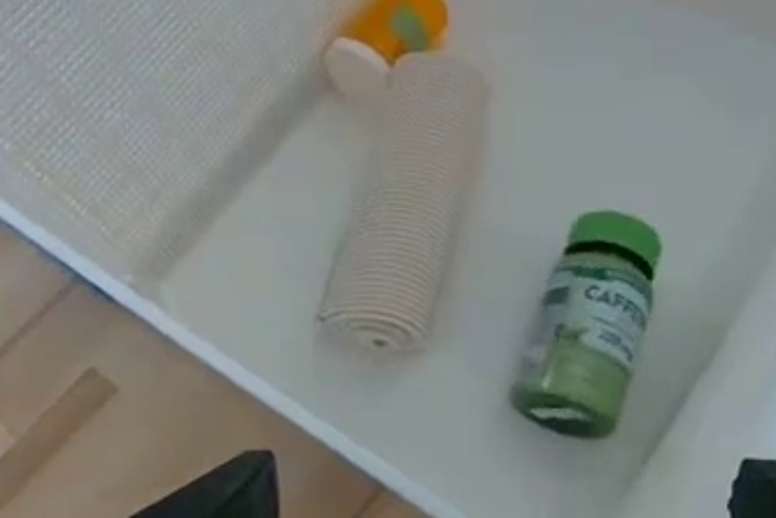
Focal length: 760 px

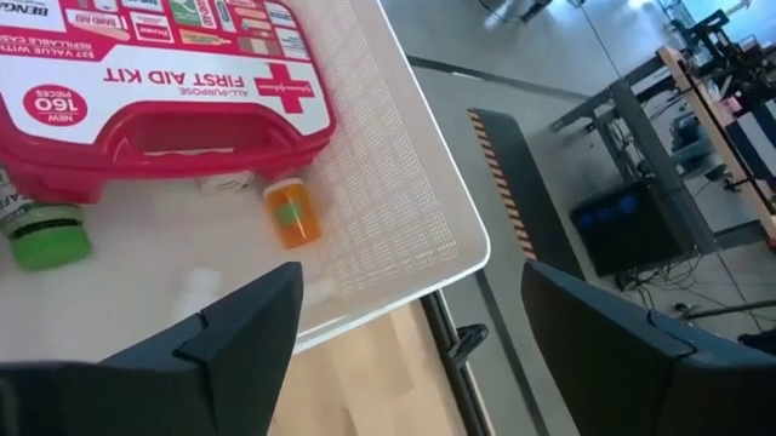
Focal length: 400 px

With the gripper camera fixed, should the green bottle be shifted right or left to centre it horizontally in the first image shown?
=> Left
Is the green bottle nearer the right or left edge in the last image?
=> Left
